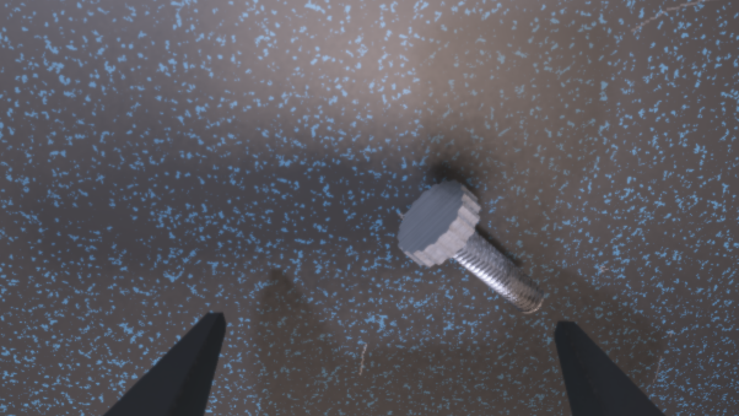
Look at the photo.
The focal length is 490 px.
- What distance separates point (680, 60) from the camera? Round it.
- Depth: 5 inches.
- Give me the depth of the bolt seen at (449, 230). Round it.
- Roughly 5 inches from the viewpoint.
- please estimate depth for point (495, 263)
Round it.
- Roughly 5 inches from the viewpoint.
